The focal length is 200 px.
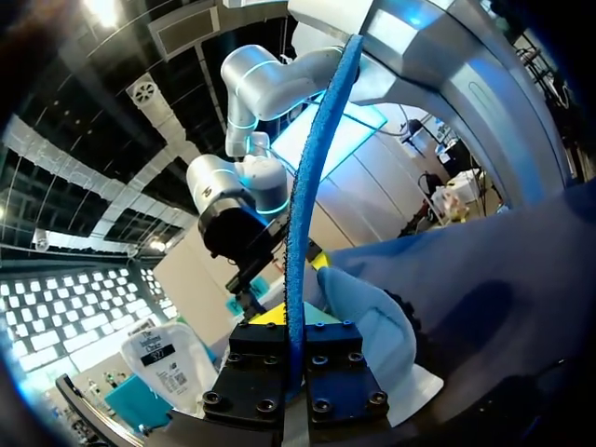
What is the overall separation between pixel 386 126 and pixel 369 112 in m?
1.056

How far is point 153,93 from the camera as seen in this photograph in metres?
2.603

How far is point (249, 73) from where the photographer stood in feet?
0.975

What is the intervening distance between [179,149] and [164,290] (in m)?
3.957

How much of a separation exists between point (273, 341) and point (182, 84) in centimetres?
518.2

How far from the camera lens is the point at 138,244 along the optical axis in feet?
18.345

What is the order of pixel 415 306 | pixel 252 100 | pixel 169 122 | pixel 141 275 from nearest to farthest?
pixel 415 306, pixel 252 100, pixel 169 122, pixel 141 275

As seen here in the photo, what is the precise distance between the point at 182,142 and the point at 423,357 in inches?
227.21

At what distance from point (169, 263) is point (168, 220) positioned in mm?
4382

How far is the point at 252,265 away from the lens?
0.254 meters

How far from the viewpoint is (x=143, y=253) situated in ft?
18.403

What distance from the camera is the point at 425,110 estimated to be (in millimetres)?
398

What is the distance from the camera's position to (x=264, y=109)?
337mm

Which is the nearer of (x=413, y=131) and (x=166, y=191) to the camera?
(x=413, y=131)

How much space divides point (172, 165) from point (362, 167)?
17.501 feet

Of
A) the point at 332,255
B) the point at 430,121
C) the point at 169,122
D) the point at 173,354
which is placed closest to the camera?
the point at 173,354

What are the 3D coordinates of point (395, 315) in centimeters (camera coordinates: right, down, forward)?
(6.3, 5.5, 10.5)

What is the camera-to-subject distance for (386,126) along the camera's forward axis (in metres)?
2.363

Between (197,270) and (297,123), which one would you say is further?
(197,270)

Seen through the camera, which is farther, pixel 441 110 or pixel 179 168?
pixel 179 168

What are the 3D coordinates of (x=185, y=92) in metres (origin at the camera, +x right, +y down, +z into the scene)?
(-2.631, -3.216, 3.296)

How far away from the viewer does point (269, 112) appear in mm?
347

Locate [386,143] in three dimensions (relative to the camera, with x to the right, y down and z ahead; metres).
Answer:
(1.251, -1.178, 2.376)
